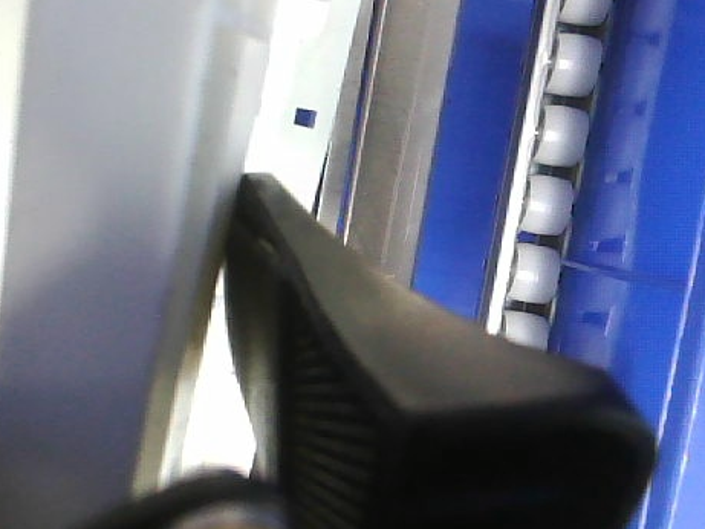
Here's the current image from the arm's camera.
Given the spot at <118, 444> and the spot at <696, 283>, return the one closer to the camera. Reply in plain English.
Answer:
Should be the spot at <118, 444>.
the depth at the spot at <280, 327>? Answer in centimeters. Reply in plain English.
Answer:
The spot at <280, 327> sits about 8.9 centimetres away.
is the spot at <3, 331> further away than 4 centimetres from cam
Answer:
Yes.
How far is the spot at <578, 138> from me, looking through this camera? Answer in centimeters. Reply in plain English.
Answer:
Estimated at 35.3 centimetres.
Which sits in front relative to the camera, the spot at <551, 381> or the spot at <531, 262>? Reply in plain English.
Answer:
The spot at <551, 381>, it seems.
What's the spatial distance between the spot at <696, 283> and the spot at <3, 331>? Answer in centimeters. Reply in plain English.
Answer:
Around 20.9 centimetres, point to point.
